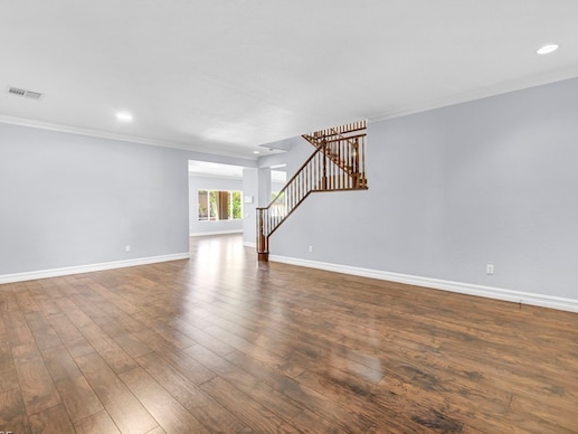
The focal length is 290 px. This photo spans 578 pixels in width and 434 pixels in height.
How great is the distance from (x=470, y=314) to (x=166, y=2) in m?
4.12

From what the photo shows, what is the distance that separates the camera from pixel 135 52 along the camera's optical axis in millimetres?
2907

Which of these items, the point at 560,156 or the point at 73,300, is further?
the point at 73,300

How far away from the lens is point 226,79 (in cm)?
353

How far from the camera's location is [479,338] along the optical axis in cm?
263

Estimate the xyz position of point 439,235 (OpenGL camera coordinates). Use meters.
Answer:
(2.24, -0.27, -4.17)

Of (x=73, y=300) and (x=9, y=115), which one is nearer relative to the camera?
(x=73, y=300)

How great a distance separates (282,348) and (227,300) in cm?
161

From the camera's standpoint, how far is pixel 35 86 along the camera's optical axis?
3.82 meters

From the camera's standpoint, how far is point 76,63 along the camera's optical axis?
3.16 meters

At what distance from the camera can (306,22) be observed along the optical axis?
2.39 metres

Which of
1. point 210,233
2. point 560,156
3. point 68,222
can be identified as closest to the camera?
point 560,156

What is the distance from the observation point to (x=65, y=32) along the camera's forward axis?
262 centimetres

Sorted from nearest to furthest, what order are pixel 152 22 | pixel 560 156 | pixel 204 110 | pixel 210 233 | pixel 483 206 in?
pixel 152 22 → pixel 560 156 → pixel 483 206 → pixel 204 110 → pixel 210 233

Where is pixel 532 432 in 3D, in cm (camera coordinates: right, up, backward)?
(132, -116, -151)

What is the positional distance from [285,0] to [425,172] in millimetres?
3164

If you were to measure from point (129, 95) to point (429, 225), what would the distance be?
4.62 meters

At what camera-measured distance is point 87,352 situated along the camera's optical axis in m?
2.66

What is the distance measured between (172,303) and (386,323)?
268 cm

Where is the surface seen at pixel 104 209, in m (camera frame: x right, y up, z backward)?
(-3.67, 0.15, -6.12)

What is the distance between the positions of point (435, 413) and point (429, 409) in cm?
4

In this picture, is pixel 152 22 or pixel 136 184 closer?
pixel 152 22

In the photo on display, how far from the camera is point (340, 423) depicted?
165 centimetres
